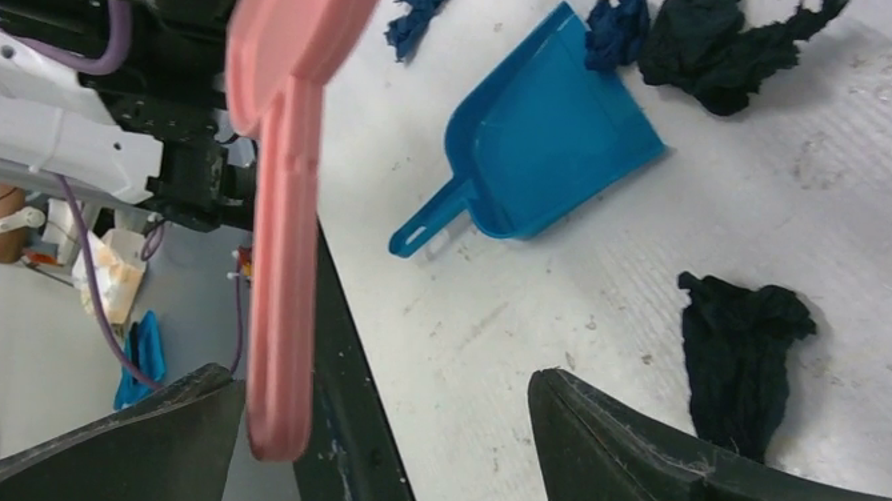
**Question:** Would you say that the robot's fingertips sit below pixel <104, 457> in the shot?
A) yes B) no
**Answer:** B) no

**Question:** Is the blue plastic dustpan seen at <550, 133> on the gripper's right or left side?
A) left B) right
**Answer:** B) right

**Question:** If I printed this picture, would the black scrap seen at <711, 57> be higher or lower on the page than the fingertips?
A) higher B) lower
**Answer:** A) higher

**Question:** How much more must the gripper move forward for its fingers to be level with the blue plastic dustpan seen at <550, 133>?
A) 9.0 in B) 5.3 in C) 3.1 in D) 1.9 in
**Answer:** A) 9.0 in

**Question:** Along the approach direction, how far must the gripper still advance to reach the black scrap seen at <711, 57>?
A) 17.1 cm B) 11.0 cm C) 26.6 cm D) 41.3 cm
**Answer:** A) 17.1 cm

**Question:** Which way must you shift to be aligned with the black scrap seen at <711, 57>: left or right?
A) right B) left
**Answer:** A) right

